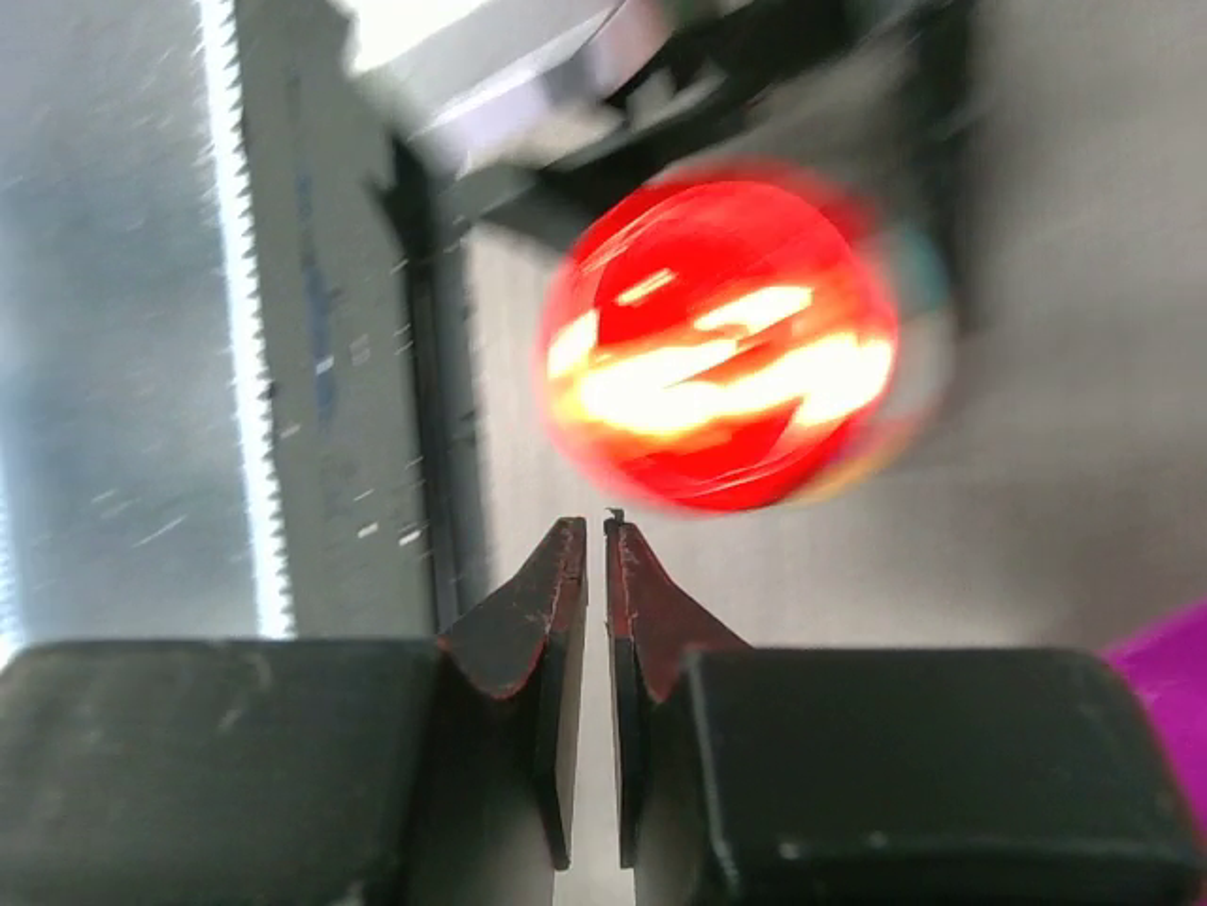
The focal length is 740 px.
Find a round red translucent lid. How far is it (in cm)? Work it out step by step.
Position in the image: (719, 348)
Edge pixels: (717, 170), (717, 510)
Size in the image = 510 - 170 = 340 px
Actual size ≈ 6.1 cm
Depth = focal length · actual size / size in the image = 740 · 6.1 / 340 = 13.3 cm
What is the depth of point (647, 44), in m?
0.109
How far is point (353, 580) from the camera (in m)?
0.379
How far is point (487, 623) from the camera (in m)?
0.092
